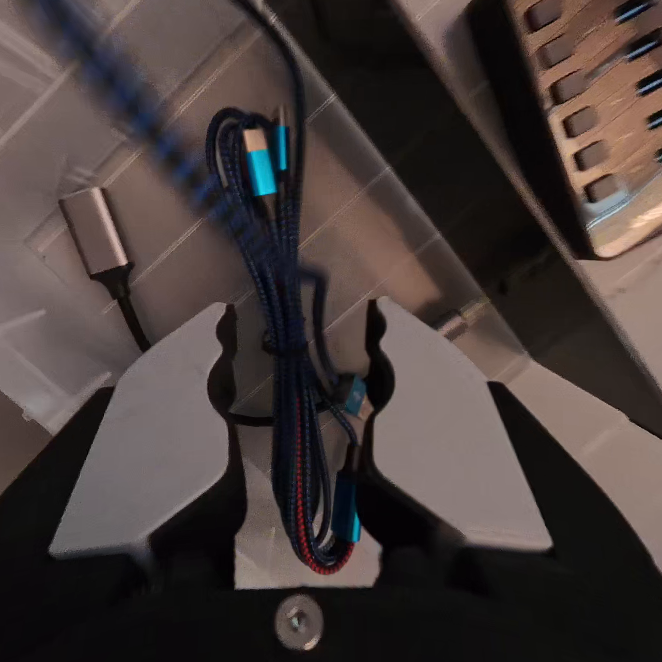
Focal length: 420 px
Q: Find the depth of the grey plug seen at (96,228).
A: 155 millimetres
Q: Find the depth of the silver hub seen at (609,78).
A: 146 millimetres
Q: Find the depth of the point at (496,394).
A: 93 millimetres
